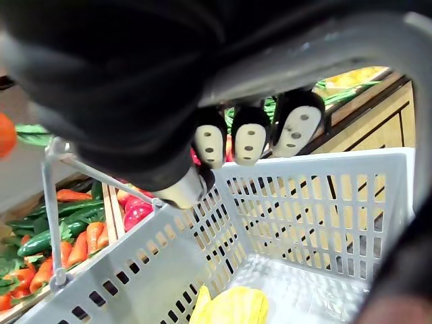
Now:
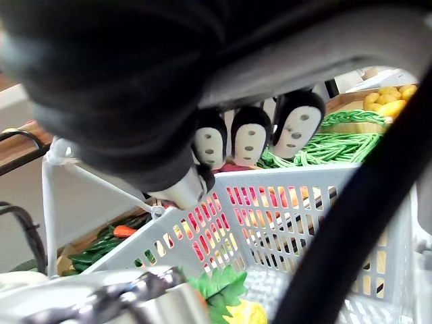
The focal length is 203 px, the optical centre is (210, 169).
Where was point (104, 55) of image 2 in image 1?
on the gripper
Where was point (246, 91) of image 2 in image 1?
on the gripper
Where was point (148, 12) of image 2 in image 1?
on the gripper
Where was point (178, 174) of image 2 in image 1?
on the gripper
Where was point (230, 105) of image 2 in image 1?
on the gripper
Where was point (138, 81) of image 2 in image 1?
on the gripper
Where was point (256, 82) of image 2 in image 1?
on the gripper
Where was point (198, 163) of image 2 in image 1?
on the gripper
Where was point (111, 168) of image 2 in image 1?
on the gripper
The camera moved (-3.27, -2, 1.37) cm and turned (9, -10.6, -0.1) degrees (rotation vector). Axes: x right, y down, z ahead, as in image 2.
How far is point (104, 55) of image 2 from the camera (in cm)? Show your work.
Same point in image 1: it moves with the camera, so can't triangulate
Estimated depth ≈ 4.5 cm
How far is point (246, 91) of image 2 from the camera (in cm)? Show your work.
Same point in image 1: it moves with the camera, so can't triangulate
Estimated depth ≈ 6.4 cm
